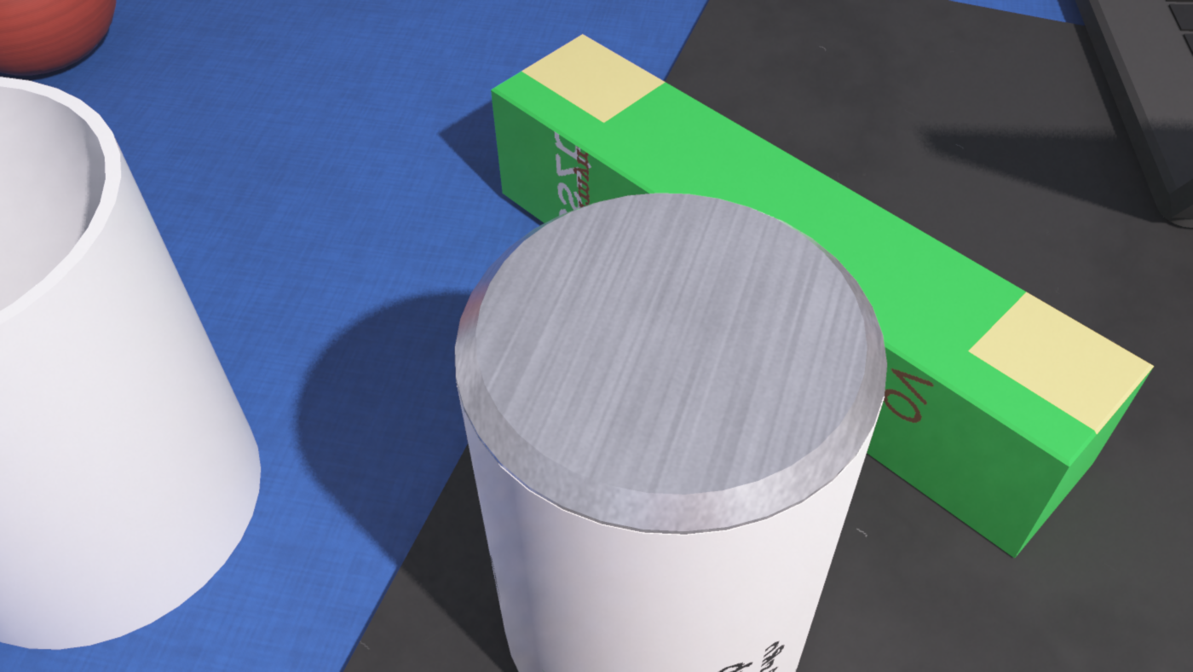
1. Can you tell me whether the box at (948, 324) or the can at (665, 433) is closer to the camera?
the can
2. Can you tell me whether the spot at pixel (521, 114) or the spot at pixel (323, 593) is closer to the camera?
the spot at pixel (323, 593)
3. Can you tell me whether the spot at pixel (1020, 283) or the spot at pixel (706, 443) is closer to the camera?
the spot at pixel (706, 443)
